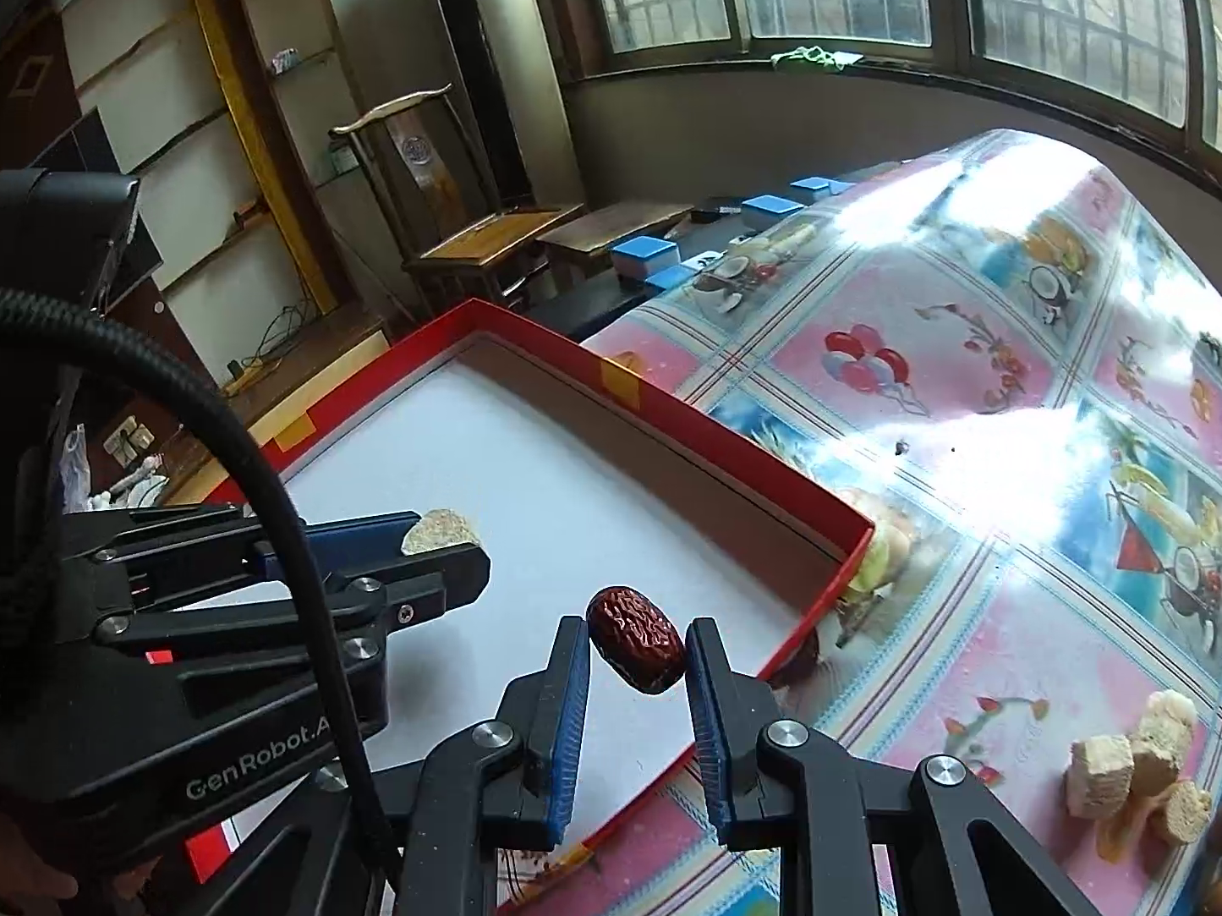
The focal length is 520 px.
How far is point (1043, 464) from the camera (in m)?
0.188
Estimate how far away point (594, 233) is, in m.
1.206
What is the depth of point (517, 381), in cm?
27.3
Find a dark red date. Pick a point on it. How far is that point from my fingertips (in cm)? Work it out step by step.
Where the fingertips would meet: pixel (632, 648), depth ~ 12.9 cm
Dark red date: pixel (634, 639), depth ~ 11.6 cm
Ahead = object depth - fingertip depth = 11.6 - 12.9 = -1.3 cm
Right of the fingertips ~ 0.0 cm
Down from the fingertips ~ -0.6 cm
Straight-line distance = sqrt(ahead**2 + right**2 + down**2) = sqrt((-1.3)**2 + 0.0**2 + (-0.6)**2) = 1.4 cm
